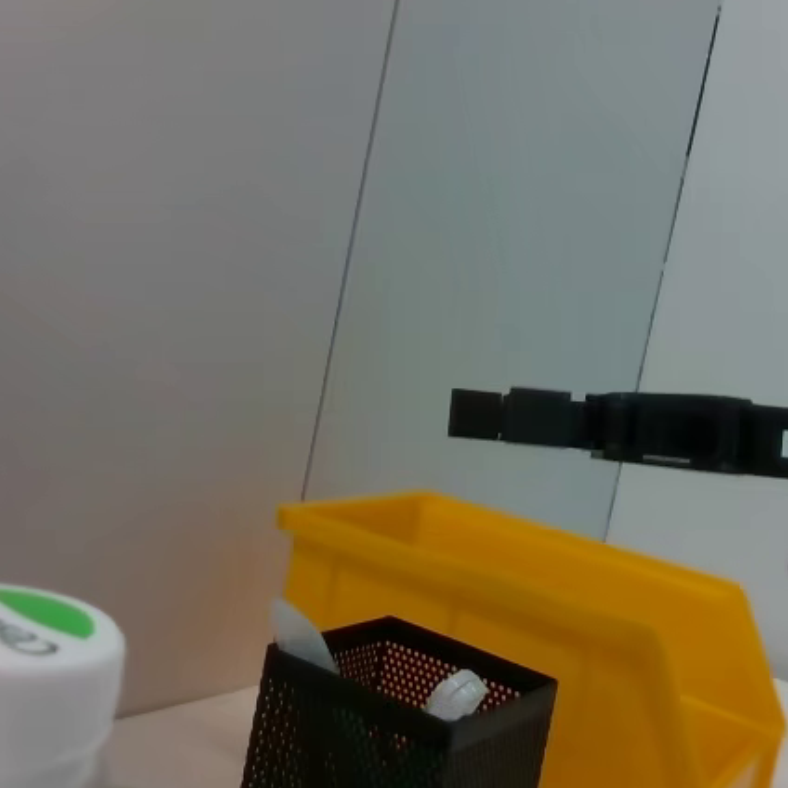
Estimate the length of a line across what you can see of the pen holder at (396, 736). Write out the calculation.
Physical span ≈ 9.5 cm
Edge pixels: (253, 722), (549, 722)
Span in pixels = 549 − 253 = 296 px
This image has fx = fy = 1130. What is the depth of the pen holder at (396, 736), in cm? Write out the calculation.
Distance from the camera = focal length × physical span ÷ span in pixels = 1130 × 9.5 ÷ 296 = 36.3 cm
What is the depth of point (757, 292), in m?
0.91
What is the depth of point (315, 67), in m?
0.57
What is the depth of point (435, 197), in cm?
67.1
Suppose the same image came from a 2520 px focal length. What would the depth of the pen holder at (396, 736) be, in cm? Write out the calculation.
Distance from the camera = focal length × physical span ÷ span in pixels = 2520 × 9.5 ÷ 296 = 80.9 cm
